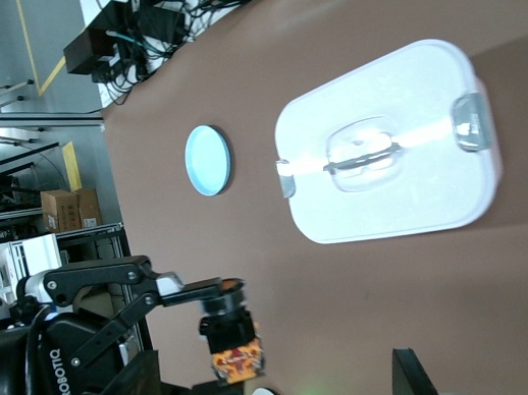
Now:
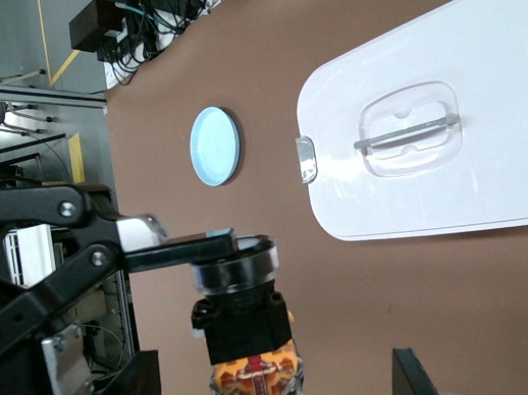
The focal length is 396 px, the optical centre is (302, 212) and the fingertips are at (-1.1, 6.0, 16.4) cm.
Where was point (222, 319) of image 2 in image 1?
[216, 329]
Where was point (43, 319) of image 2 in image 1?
[121, 333]
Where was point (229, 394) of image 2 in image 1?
[222, 371]
